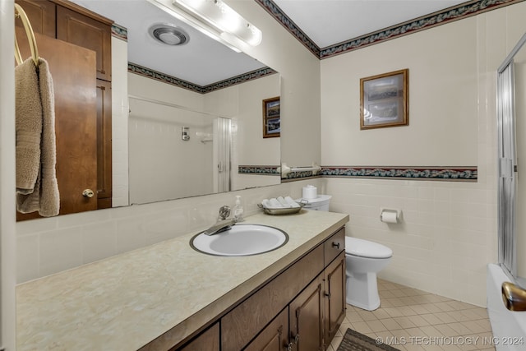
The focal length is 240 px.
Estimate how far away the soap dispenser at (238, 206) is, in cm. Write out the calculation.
Edge pixels: (238, 195), (238, 221)
Physical span ≈ 16.3 cm
Span in pixels = 221 - 195 = 26 px
Distance = focal length * physical span / span in pixels = 240 * 16.3 / 26 = 150.5 cm
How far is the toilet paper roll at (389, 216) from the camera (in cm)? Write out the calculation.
Edge pixels: (380, 216), (397, 216)
Physical span ≈ 15.9 cm
Span in pixels = 397 - 380 = 17 px
Distance = focal length * physical span / span in pixels = 240 * 15.9 / 17 = 224.5 cm
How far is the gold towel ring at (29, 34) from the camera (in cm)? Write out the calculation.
Edge pixels: (17, 3), (18, 65)
Physical span ≈ 12.2 cm
Span in pixels = sqrt((18 - 17)^2 + (65 - 3)^2) = 62 px
Distance = focal length * physical span / span in pixels = 240 * 12.2 / 62 = 47.2 cm
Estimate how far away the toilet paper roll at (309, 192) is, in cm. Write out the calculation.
Edge pixels: (302, 192), (317, 192)
Physical span ≈ 13.8 cm
Span in pixels = 317 - 302 = 15 px
Distance = focal length * physical span / span in pixels = 240 * 13.8 / 15 = 220.8 cm
